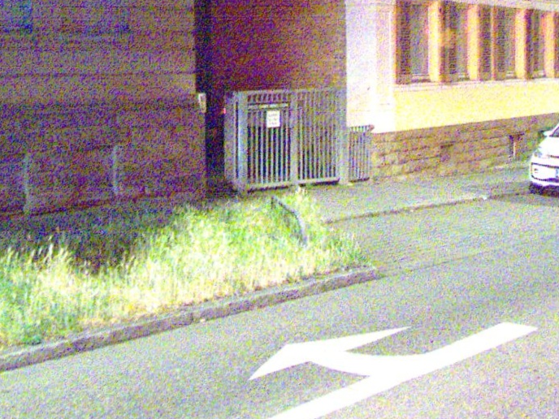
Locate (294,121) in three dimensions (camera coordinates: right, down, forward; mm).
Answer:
(221, -1341, 13140)

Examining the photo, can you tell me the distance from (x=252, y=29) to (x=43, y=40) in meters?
8.00

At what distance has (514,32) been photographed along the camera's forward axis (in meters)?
20.1

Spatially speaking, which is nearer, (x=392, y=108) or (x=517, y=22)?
(x=392, y=108)

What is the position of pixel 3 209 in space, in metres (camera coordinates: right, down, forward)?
(-3.10, 0.04, 8.84)

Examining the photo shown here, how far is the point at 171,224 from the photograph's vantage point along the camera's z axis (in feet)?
25.0

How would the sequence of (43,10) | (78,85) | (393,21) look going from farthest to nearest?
(393,21) > (78,85) > (43,10)

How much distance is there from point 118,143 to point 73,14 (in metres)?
1.67

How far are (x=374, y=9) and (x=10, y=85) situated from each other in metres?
7.98

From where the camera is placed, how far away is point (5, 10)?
8665 millimetres

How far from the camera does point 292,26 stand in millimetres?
15882

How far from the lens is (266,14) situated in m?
16.2

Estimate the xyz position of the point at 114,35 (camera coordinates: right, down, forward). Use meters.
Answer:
(-2.01, -2.07, 9.77)

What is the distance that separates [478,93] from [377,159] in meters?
4.06

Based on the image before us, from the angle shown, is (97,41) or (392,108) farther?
(392,108)

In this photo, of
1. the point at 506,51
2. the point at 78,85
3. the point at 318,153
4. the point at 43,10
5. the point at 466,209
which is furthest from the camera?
the point at 506,51

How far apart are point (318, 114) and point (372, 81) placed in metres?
1.86

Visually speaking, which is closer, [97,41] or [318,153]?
[97,41]

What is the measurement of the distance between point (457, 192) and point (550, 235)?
350 centimetres

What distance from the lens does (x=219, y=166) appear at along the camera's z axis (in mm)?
15028

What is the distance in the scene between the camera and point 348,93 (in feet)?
46.5

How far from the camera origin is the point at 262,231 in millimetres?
8679

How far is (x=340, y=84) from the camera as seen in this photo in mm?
15326
